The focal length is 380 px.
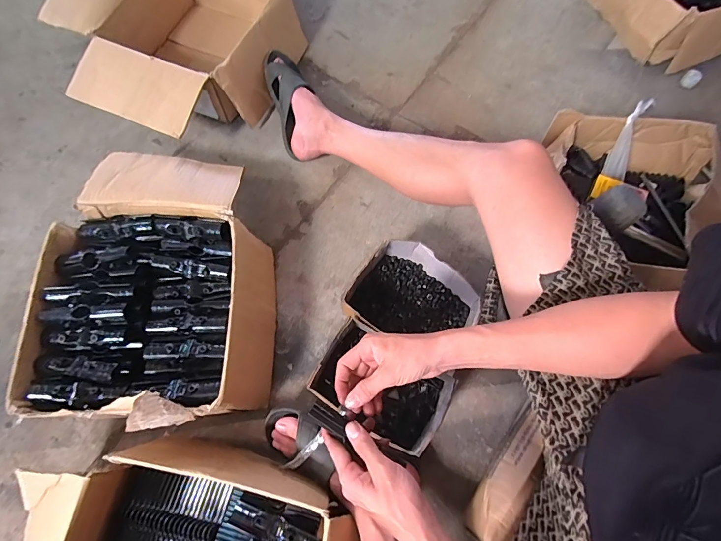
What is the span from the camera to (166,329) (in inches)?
24.02

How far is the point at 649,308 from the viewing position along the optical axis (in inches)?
14.31

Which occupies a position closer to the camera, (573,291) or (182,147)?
(573,291)

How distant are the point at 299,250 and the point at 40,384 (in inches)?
17.76

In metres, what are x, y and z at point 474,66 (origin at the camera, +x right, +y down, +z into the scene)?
(0.274, -0.490, 0.910)

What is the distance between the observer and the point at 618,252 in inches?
18.88

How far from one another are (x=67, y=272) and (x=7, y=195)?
1.122 feet

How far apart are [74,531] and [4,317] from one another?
0.444 m

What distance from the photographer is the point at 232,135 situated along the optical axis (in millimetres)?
850

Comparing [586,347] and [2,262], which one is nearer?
[586,347]

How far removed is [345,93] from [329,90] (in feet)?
0.126

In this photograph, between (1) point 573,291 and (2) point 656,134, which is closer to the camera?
(1) point 573,291

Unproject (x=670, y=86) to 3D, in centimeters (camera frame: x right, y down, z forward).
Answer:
(73.8, -43.9, 90.0)

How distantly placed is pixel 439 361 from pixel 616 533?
0.205 metres

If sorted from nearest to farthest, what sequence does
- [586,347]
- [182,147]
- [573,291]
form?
[586,347] < [573,291] < [182,147]

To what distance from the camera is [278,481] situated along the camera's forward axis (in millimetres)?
525

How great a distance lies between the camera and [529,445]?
0.533 meters

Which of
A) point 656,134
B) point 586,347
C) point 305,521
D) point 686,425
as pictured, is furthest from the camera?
point 656,134

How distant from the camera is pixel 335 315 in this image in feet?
2.321

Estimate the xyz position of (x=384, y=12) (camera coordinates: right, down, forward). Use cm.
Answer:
(6.3, -67.1, 98.2)

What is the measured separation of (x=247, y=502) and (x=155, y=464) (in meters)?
0.135

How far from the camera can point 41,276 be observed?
611 mm

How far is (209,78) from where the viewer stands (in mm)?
734
